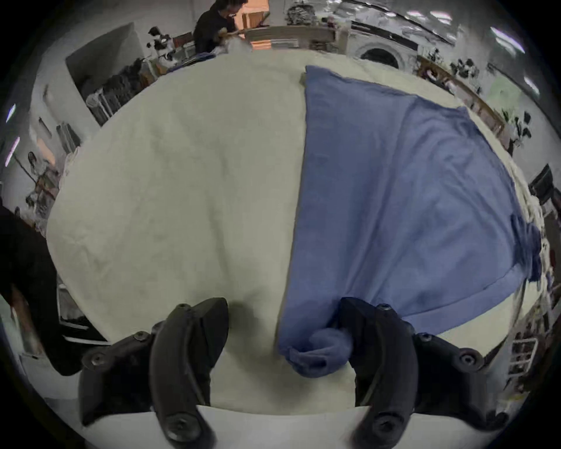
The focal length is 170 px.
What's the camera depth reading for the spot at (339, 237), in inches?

7.1

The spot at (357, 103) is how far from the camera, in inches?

8.3

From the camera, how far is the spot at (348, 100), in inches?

8.4

